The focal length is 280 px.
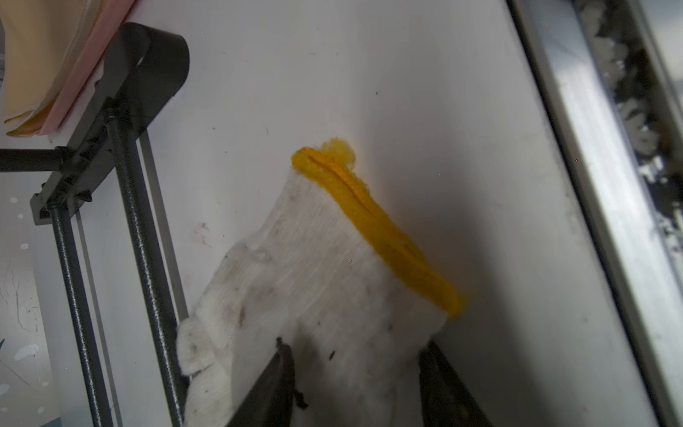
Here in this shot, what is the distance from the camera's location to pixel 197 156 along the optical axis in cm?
16.2

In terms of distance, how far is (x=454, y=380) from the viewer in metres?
0.08

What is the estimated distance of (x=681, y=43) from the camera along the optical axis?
0.174 feet

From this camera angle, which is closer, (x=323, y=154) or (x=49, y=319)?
(x=323, y=154)

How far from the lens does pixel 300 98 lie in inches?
4.45

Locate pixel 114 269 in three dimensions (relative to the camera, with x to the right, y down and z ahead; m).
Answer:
(-0.204, 0.046, 0.268)

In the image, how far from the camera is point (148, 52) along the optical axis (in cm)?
14.6

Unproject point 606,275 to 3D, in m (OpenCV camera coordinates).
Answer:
(0.065, 0.014, 0.067)

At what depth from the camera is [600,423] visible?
0.07 m

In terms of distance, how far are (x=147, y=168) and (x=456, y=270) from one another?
199 mm

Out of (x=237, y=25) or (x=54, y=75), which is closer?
(x=237, y=25)

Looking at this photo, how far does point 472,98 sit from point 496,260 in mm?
44

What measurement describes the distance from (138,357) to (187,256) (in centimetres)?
14.2

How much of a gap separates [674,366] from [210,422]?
192 mm

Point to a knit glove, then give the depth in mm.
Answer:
[323, 262], 106 mm

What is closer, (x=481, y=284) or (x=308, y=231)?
(x=481, y=284)

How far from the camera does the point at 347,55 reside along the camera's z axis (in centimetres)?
9.8

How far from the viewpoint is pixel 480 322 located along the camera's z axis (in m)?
0.09
